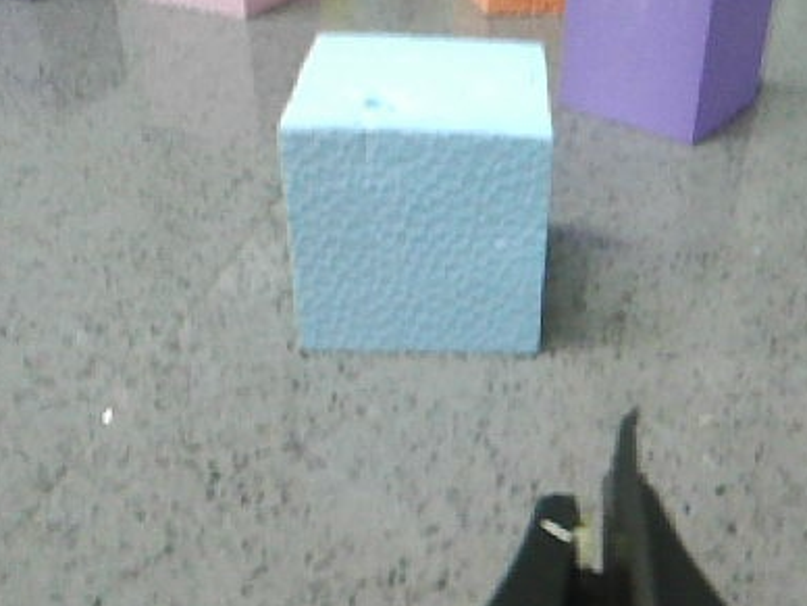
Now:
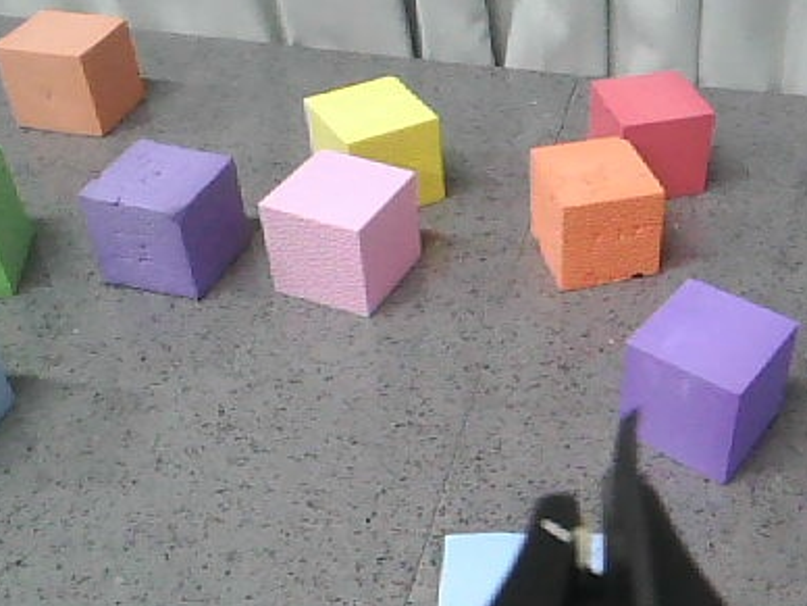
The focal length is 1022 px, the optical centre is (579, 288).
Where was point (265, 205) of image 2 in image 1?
out of view
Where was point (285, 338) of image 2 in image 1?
[137, 28]
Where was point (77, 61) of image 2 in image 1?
out of view
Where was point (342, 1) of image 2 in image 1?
out of view
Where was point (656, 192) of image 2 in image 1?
out of view
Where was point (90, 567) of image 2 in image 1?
out of view
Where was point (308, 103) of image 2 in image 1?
out of view
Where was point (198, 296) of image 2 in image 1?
out of view
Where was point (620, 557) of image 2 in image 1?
on the gripper
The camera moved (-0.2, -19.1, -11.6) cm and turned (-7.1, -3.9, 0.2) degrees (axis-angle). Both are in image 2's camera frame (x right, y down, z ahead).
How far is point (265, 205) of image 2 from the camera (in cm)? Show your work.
Match in image 1: out of view, so can't triangulate
Depth by eye: about 54.2 cm
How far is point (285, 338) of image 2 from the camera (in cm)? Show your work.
Match in image 1: (137, 28)
Lens distortion: small
With the camera's turn undone = (137, 28) rotated by (7.1, 3.9, -0.2) degrees = (201, -101)
Shift in y = -101 - 338 = -439 px
Pixels from centre = -101 - 288 = -389 px
Depth = (focal length * move down - pixels from centre * move ahead) / shift = (1022 * (-19.1) - (-389) * (-11.6)) / (-439) = (-19520.2 - 4512.4) / (-439) = -24032.6 / (-439) = 54.7 cm
